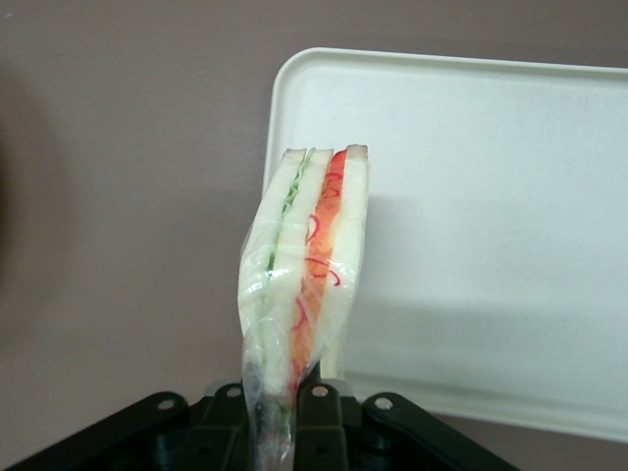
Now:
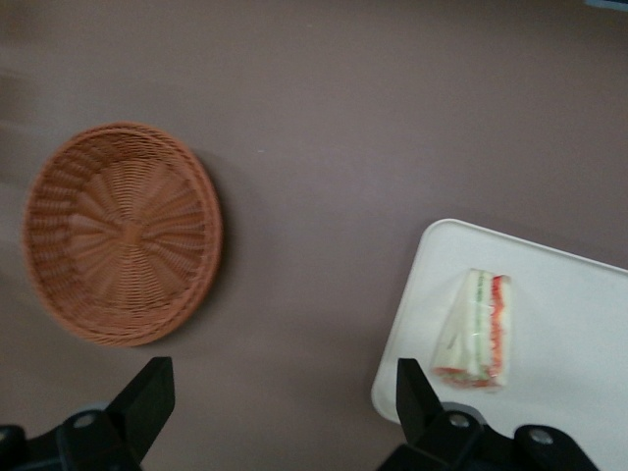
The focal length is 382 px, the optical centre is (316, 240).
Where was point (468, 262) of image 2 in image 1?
[355, 115]
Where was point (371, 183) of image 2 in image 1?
[184, 23]
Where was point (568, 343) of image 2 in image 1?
[531, 211]
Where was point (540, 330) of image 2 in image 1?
[484, 199]
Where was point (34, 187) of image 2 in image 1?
out of view
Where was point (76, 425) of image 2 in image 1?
on the gripper
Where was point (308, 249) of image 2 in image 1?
[111, 151]
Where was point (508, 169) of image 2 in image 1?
out of view
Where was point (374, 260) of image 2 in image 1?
[212, 146]
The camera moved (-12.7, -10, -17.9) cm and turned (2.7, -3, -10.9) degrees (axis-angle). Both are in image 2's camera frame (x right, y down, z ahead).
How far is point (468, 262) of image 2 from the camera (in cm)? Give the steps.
Same point in image 1: (355, 115)
Lens distortion: small
With the camera's turn undone = (355, 115) rotated by (-2.7, 3, 10.9) degrees = (396, 145)
Shift in y = 145 - 262 = -117 px
Pixels from centre = 145 - 240 = -95 px
Depth = (focal length * move down - pixels from centre * move ahead) / shift = (382 * (-10) - (-95) * (-17.9)) / (-117) = (-3820 - 1700.5) / (-117) = -5520.5 / (-117) = 47.2 cm
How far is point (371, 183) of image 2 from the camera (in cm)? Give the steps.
Same point in image 1: (184, 23)
Lens distortion: small
With the camera's turn undone = (184, 23) rotated by (-2.7, 3, 10.9) degrees = (249, 31)
Shift in y = 31 - 183 = -152 px
Pixels from centre = 31 - 240 = -209 px
Depth = (focal length * move down - pixels from centre * move ahead) / shift = (382 * (-10) - (-209) * (-17.9)) / (-152) = (-3820 - 3741.1) / (-152) = -7561.1 / (-152) = 49.7 cm
